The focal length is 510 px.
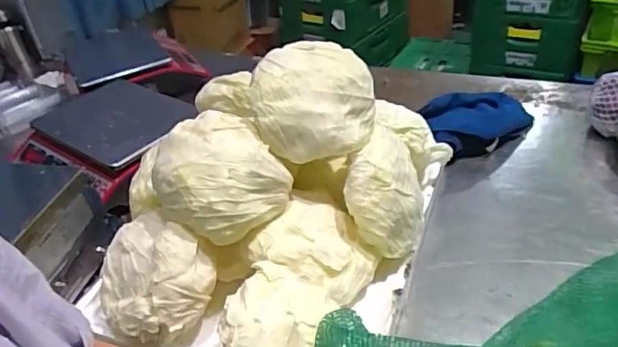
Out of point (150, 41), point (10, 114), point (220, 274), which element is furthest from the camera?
point (150, 41)

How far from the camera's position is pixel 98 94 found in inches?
44.25

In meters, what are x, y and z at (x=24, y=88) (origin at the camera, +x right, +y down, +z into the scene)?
(-0.721, -0.217, 1.298)

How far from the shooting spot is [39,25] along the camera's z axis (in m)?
1.560

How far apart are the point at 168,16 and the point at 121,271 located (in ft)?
5.466

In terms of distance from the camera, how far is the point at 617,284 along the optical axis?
25.64 inches

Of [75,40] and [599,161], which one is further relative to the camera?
[75,40]

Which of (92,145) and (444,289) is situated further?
(92,145)

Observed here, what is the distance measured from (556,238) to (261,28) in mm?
1993

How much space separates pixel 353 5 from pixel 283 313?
1870 mm

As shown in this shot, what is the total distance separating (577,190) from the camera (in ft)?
2.830

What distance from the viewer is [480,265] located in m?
0.743

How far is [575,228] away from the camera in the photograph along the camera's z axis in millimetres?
784

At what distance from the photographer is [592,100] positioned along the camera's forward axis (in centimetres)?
95.4

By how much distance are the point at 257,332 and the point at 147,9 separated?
1737 millimetres

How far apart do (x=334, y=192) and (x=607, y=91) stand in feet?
1.890

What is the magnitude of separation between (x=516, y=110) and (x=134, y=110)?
0.762 meters

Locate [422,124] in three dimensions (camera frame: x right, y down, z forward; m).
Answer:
(0.177, -0.076, 0.796)

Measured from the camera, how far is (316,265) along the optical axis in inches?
24.89

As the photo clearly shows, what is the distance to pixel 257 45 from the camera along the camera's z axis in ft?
8.311

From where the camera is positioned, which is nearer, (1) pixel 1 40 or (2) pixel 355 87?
(2) pixel 355 87

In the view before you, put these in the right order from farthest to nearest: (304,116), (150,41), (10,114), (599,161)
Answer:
(150,41) → (10,114) → (599,161) → (304,116)

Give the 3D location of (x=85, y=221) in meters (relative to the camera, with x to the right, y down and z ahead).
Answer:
(-0.342, 0.074, 0.783)
